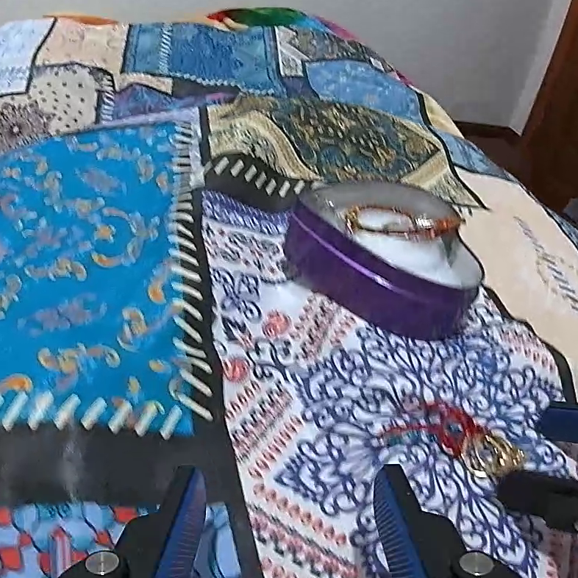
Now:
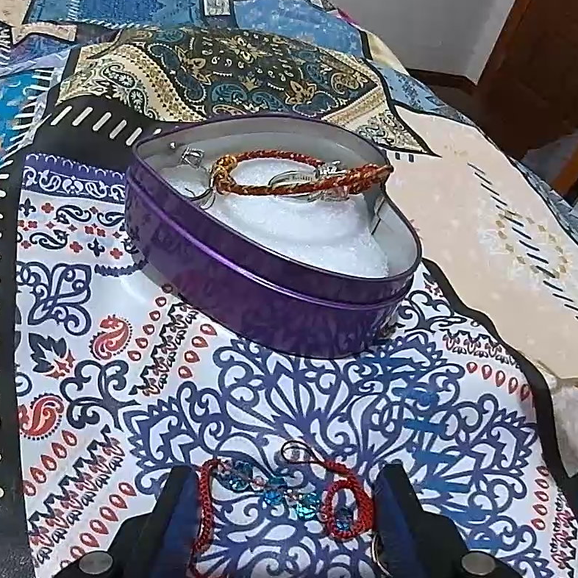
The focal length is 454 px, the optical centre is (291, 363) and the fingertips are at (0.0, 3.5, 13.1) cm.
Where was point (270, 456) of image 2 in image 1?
[398, 389]
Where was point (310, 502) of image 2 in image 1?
[424, 420]
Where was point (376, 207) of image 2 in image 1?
[452, 246]
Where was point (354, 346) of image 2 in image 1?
[440, 335]
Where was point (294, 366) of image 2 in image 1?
[405, 343]
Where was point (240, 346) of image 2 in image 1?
[371, 329]
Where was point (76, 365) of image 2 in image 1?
[254, 340]
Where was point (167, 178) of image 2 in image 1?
[324, 217]
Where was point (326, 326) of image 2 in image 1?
[425, 320]
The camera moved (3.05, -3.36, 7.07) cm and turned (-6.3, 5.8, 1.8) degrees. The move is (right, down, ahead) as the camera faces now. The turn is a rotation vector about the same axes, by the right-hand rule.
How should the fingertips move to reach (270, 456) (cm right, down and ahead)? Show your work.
In image 1: (398, 389)
Lens distortion: small
Corrected for the turn = (398, 389) rotated by (6.3, -5.8, -1.8) degrees = (350, 336)
Parallax in y = 336 - 456 = -120 px
Pixels from centre = 336 - 363 = -27 px
Depth = (focal length × move down - pixels from centre × move ahead) / parallax = (454 × (-3.36) - (-27) × 7.07) / (-120) = (-1525.44 - (-190.89)) / (-120) = -1334.55 / (-120) = 11.1 cm
Right of the camera = (x - centre x) × depth / focal length = (270 - 291) × 11.1 / 454 = -0.5 cm
Down from the camera = (y - centre y) × depth / focal length = (456 - 363) × 11.1 / 454 = 2.3 cm
Offset = (right, down, depth) - fingertips = (-0.5, 2.3, 11.1) - (0.0, 3.5, 13.1) = (-0.5, -1.2, -2.0) cm
Between the fingers? maybe
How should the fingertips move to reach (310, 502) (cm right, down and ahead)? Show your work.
In image 1: (424, 420)
Lens distortion: small
Corrected for the turn = (424, 420) rotated by (6.3, -5.8, -1.8) degrees = (375, 366)
Parallax in y = 366 - 502 = -136 px
Pixels from centre = 366 - 363 = 3 px
Depth = (focal length × move down - pixels from centre × move ahead) / parallax = (454 × (-3.36) - 3 × 7.07) / (-136) = (-1525.44 - 21.21) / (-136) = -1546.65 / (-136) = 11.4 cm
Right of the camera = (x - centre x) × depth / focal length = (310 - 291) × 11.4 / 454 = 0.5 cm
Down from the camera = (y - centre y) × depth / focal length = (502 - 363) × 11.4 / 454 = 3.5 cm
Offset = (right, down, depth) - fingertips = (0.5, 3.5, 11.4) - (0.0, 3.5, 13.1) = (0.5, 0.0, -1.7) cm
Between the fingers? yes
